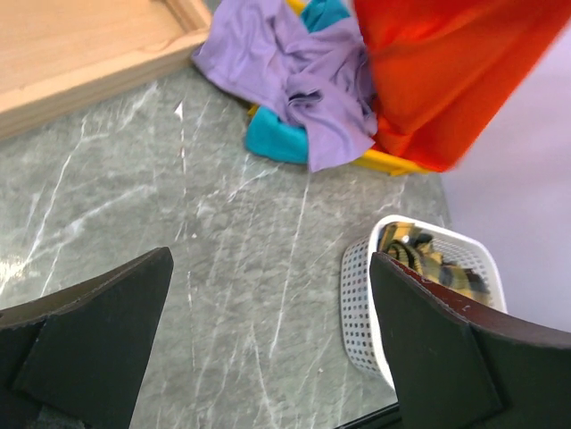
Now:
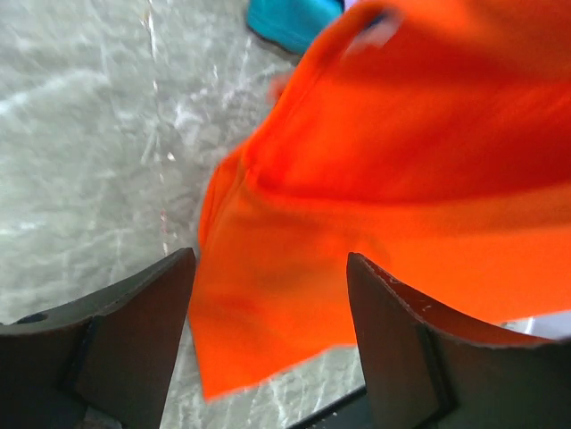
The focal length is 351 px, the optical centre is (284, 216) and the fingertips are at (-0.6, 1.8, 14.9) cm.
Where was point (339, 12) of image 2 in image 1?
[304, 136]
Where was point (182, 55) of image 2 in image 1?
[202, 171]
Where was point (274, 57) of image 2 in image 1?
[265, 166]
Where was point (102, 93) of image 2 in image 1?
[152, 198]
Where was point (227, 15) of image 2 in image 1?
[232, 142]
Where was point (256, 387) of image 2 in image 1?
[257, 409]
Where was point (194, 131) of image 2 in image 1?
[209, 218]
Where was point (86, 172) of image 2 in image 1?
[141, 246]
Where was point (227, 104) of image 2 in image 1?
[232, 199]
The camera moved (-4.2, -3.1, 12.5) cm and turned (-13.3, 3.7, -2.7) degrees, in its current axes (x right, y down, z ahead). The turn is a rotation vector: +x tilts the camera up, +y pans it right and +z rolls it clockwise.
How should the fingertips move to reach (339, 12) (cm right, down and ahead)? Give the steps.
Same point in image 1: (304, 136)
Lens distortion: small
With the camera's turn undone = (304, 136) rotated by (13.3, -3.7, 2.7) degrees = (288, 45)
Parallax in x = 288 - 339 = -51 px
Pixels from centre = 288 - 284 = 4 px
Depth = (focal length * move right - pixels from centre * move ahead) / parallax = (351 * (-4.2) - 4 * 12.5) / (-51) = (-1474.2 - 50) / (-51) = -1524.2 / (-51) = 29.9 cm
Right of the camera ~ 4.7 cm
Down from the camera ~ -17.6 cm
Offset = (right, down, depth) - fingertips = (4.7, -17.6, 29.9) - (-0.6, 1.8, 14.9) = (5.3, -19.4, 15.0) cm
If I closed now, would that point be between the fingertips? no
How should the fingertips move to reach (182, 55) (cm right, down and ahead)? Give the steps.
Same point in image 1: (202, 171)
Lens distortion: small
With the camera's turn undone = (202, 171) rotated by (13.3, -3.7, 2.7) degrees = (176, 78)
Parallax in y = 78 - 55 = 23 px
Pixels from centre = 78 - 216 = -138 px
Depth = (focal length * move down - pixels from centre * move ahead) / parallax = (351 * (-3.1) - (-138) * 12.5) / 23 = (-1088.1 - (-1725)) / 23 = 636.9 / 23 = 27.7 cm
Right of the camera = (x - centre x) * depth / focal length = (182 - 284) * 27.7 / 351 = -8.0 cm
Down from the camera = (y - centre y) * depth / focal length = (55 - 216) * 27.7 / 351 = -12.7 cm
Offset = (right, down, depth) - fingertips = (-8.0, -12.7, 27.7) - (-0.6, 1.8, 14.9) = (-7.4, -14.5, 12.8) cm
If I closed now, would that point be between the fingertips? no
